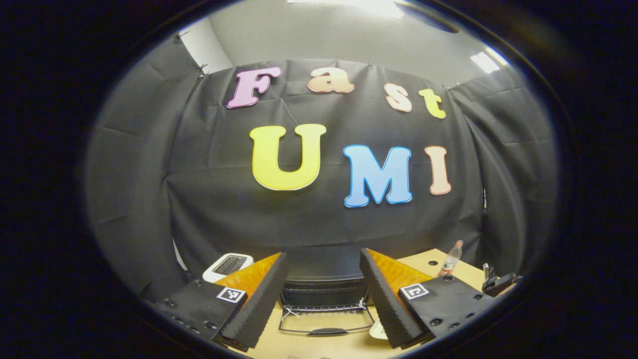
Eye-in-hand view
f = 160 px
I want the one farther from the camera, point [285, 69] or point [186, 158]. Point [285, 69]
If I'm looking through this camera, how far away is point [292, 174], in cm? 68.2 cm
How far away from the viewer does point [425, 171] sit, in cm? 74.1 cm
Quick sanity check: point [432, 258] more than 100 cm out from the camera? No
